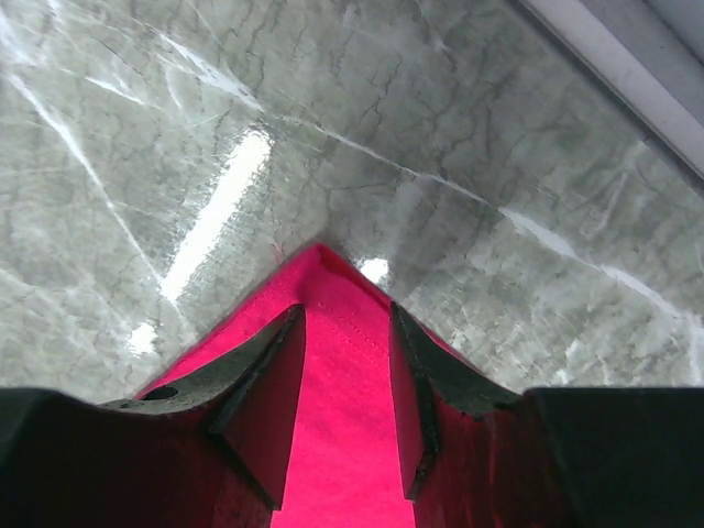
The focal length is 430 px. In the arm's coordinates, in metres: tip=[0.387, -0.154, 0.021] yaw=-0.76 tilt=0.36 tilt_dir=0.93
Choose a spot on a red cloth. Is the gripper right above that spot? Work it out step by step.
Red cloth: at (343, 483)
Going straight down, the gripper lands at: (347, 302)
Gap right in the image ≈ -0.004 m
Gap up in the image ≈ -0.110 m
Image right, in the arm's axes = (cos(yaw), sin(yaw)) = (cos(-0.76), sin(-0.76)) = (0.725, -0.689)
Image up, in the arm's axes = (-sin(yaw), cos(yaw)) = (0.689, 0.725)
Move = gap right * image right + gap up * image up = -0.004 * (0.725, -0.689) + (-0.110) * (0.689, 0.725) = (-0.079, -0.077) m
Goal = tip + move = (0.387, -0.154) + (-0.079, -0.077) = (0.308, -0.231) m
Distance to move = sqrt((-0.079)^2 + (-0.077)^2) = 0.110 m
Lined up (within 0.02 m)? 0.110 >= 0.02, so no
